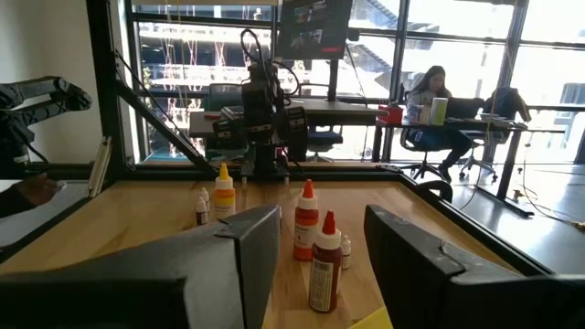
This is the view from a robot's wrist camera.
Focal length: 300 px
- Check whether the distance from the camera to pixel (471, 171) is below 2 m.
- no
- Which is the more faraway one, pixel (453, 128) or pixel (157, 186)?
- pixel (453, 128)
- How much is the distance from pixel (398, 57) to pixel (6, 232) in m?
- approximately 3.73 m
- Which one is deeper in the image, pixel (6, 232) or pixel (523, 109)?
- pixel (523, 109)
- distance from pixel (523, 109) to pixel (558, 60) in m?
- approximately 1.29 m
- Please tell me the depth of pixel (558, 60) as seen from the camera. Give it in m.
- approximately 3.77 m
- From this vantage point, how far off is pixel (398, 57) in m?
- approximately 3.50 m
